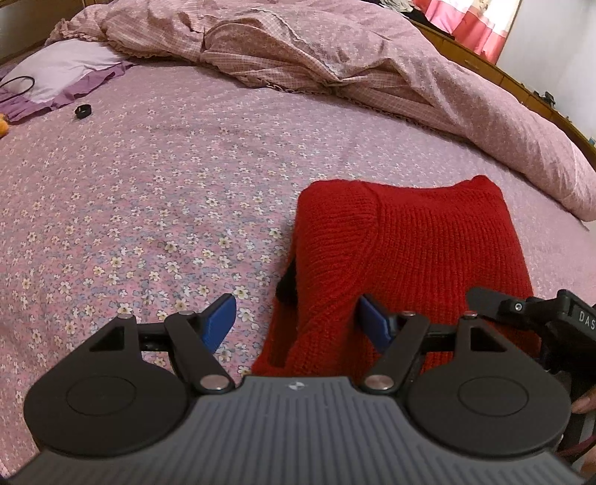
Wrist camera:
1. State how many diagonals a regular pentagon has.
A regular pentagon has five diagonals.
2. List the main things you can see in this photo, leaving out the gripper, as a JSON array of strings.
["folded red knit garment", "floral bedsheet", "rumpled pink quilt", "pillow", "small black object", "red and white fabric", "white wall"]
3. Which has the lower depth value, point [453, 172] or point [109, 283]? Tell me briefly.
It's point [109, 283].
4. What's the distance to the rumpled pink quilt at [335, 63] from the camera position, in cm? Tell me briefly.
Its depth is about 50.3 cm.
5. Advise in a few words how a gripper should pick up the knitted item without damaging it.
Pinch a thick fold gently; avoid snagging.
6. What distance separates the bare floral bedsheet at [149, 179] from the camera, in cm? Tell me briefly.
Close to 26.6 cm.
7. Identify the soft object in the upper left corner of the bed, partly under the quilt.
It looks like a pale pillow with a purple ruffled edge.
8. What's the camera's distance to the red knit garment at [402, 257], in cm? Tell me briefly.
The depth is 17.1 cm.
